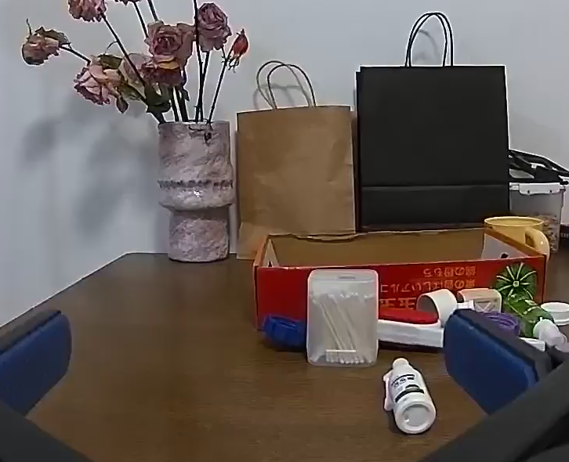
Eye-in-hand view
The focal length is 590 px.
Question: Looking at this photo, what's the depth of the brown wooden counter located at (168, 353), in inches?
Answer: 22.4 inches from the camera.

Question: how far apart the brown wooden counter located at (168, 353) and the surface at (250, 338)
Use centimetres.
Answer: Roughly 9.0 centimetres in a straight line.

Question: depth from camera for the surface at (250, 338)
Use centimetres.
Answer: 61.1 centimetres from the camera.

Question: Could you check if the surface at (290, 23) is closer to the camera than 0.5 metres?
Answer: no

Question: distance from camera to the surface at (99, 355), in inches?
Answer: It's roughly 21.8 inches from the lens.

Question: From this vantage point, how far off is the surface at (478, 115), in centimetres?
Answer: It's about 92.3 centimetres away.

